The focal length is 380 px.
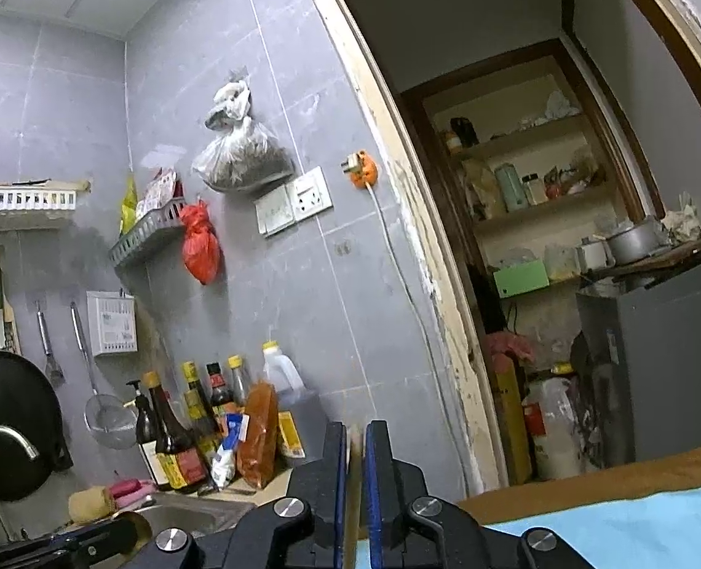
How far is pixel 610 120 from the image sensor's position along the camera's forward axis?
54.37 inches

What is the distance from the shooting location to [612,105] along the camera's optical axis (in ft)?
4.29

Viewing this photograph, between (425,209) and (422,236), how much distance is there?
50 millimetres

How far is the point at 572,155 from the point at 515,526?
1.93m

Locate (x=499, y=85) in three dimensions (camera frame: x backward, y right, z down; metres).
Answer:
(-1.759, 0.804, -1.123)

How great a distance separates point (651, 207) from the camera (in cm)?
130.8

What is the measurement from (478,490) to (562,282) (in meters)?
1.39

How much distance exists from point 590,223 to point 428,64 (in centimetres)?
120.2

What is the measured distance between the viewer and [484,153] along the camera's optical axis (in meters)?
1.82

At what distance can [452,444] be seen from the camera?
0.62 m

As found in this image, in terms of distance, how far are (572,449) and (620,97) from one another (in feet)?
5.08

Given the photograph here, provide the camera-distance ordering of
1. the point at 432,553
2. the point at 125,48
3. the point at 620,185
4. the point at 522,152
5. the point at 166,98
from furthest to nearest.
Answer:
1. the point at 522,152
2. the point at 620,185
3. the point at 125,48
4. the point at 166,98
5. the point at 432,553

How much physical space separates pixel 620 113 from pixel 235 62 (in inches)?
62.69

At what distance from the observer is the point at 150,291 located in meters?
0.99

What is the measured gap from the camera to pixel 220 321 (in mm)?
858

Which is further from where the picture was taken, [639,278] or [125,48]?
[125,48]

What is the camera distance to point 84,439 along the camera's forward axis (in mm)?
665

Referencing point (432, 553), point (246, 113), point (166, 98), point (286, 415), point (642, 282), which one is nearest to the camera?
point (432, 553)

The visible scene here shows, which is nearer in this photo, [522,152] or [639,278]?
[639,278]

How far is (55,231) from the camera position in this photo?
76.2cm

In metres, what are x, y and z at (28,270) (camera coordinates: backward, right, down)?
(-0.671, -0.777, -0.069)

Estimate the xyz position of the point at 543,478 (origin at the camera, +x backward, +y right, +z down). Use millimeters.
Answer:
(-1328, 853, 814)

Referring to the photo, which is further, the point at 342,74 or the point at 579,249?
the point at 579,249
